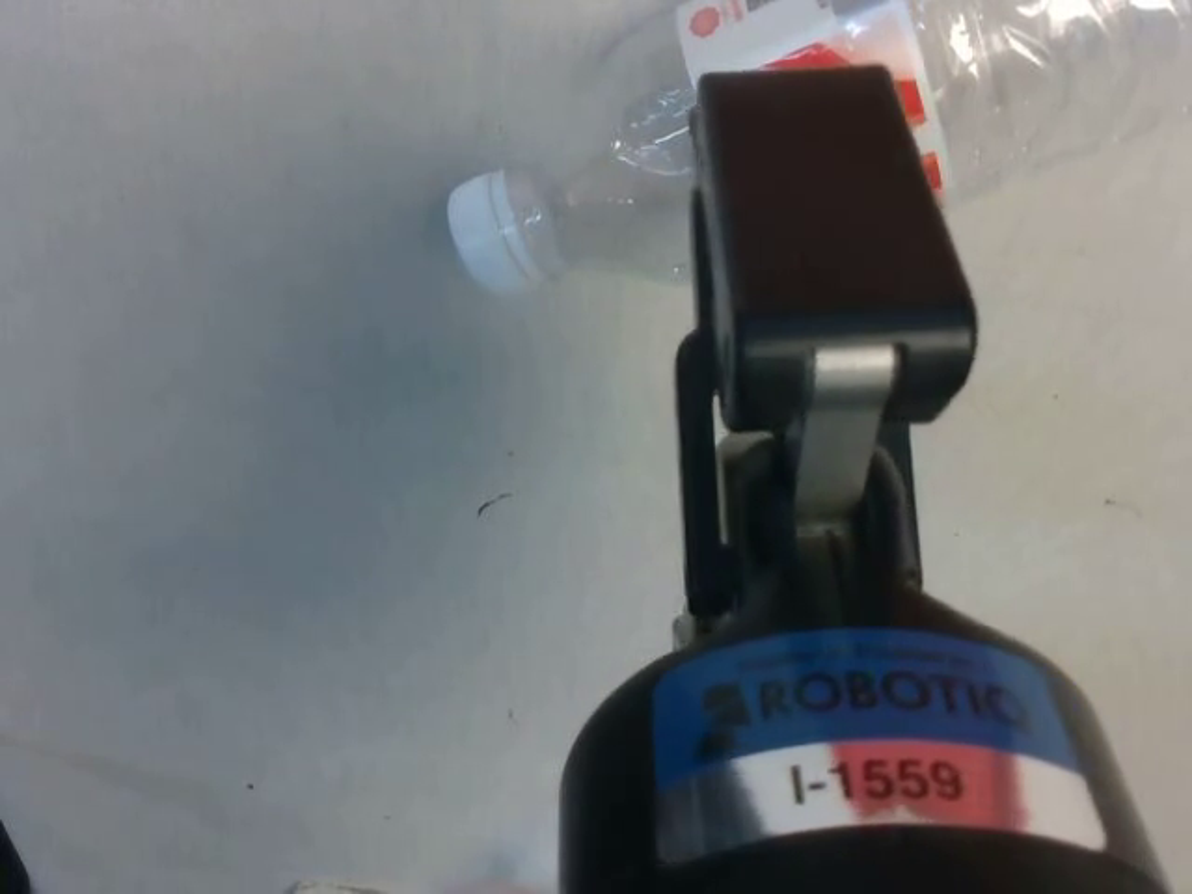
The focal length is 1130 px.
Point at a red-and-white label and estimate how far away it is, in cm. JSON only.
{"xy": [727, 36], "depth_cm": 26.0}
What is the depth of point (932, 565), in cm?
43.5
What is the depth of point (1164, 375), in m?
0.378
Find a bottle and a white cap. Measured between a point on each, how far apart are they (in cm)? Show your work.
Bottle: pixel (1012, 84), depth ≈ 25.1 cm
White cap: pixel (487, 228), depth ≈ 29.1 cm
Offset in the image plane ≈ 12.2 cm
Depth offset = 29.1 − 25.1 = 4.0 cm
Distance = √(offset in the image plane² + depth offset²) = √(12.2² + 4.0²) = 12.8 cm
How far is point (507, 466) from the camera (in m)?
0.399
